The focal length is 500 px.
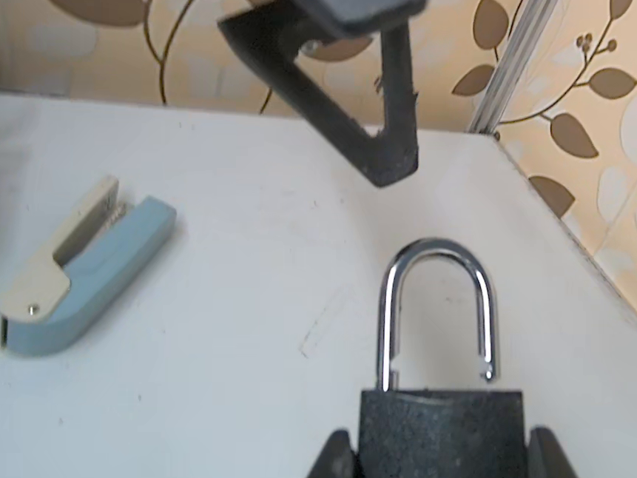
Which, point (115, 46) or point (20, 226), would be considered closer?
point (20, 226)

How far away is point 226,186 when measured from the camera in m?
0.581

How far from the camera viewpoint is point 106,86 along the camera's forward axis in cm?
69.7

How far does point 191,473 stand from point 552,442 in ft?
1.091

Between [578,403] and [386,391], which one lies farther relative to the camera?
[578,403]

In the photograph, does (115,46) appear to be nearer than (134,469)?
No

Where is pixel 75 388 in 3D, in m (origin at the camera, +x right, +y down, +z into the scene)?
(-0.155, 0.090, 0.402)

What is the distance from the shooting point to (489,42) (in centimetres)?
79.1

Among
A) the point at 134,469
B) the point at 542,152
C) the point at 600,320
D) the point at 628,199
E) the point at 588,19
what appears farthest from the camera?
the point at 542,152

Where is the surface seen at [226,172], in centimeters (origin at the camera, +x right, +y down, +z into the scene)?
(-9.6, -7.3, 59.7)

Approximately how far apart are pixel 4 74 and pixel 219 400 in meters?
0.473

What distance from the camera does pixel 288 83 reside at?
163mm

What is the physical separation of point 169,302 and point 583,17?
2.232ft

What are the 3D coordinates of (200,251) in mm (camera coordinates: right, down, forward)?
(-101, 8, 510)

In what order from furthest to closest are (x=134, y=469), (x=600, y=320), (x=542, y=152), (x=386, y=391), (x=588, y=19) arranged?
(x=542, y=152), (x=588, y=19), (x=600, y=320), (x=134, y=469), (x=386, y=391)

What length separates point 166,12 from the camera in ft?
2.123

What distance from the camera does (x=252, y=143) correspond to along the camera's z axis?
0.647 meters

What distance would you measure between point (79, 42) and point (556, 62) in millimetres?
669

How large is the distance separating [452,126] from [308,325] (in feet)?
1.861

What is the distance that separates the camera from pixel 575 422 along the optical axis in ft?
1.524

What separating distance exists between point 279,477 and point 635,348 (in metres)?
0.442

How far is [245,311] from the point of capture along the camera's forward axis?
47.4 cm

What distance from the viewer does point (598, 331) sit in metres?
0.562
